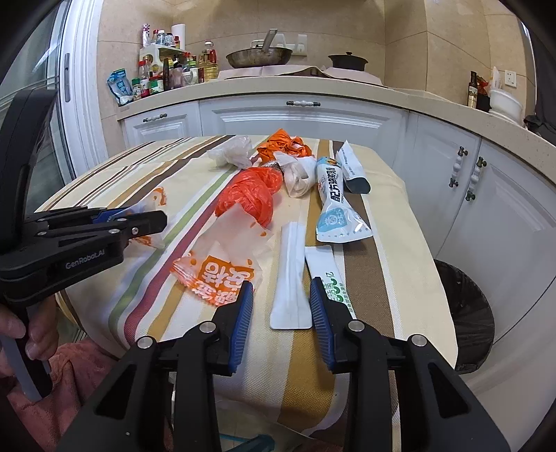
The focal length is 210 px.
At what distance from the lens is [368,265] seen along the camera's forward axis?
150 mm

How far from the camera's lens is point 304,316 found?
4.46 inches

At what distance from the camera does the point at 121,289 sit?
0.126 meters

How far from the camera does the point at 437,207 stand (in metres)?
0.516

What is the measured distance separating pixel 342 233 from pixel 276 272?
0.059 metres

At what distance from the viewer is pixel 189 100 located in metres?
0.623

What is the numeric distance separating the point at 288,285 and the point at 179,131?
0.817 metres

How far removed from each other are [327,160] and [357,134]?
0.587 metres

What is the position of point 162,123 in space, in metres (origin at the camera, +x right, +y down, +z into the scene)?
(-0.471, -0.441, 0.671)

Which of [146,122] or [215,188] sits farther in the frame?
[146,122]

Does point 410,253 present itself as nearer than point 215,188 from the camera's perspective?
Yes

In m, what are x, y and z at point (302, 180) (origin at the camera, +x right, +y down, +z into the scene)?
(0.023, -0.057, 0.220)

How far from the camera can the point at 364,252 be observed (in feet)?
0.527

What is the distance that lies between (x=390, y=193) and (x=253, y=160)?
0.710 feet

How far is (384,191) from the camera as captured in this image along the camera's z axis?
0.819 feet

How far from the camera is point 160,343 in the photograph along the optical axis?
68 millimetres

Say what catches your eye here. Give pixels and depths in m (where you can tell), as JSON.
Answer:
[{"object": "flat white wrapper", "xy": [291, 278], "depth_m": 0.136}, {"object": "blue-and-white pouch", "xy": [334, 205], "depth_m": 0.174}, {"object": "crumpled red-orange bag", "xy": [250, 195], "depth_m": 0.161}, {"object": "black-lined trash bin", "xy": [466, 306]}, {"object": "green-lettered white wrapper", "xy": [330, 275], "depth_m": 0.134}]

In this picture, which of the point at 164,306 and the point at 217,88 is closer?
the point at 164,306
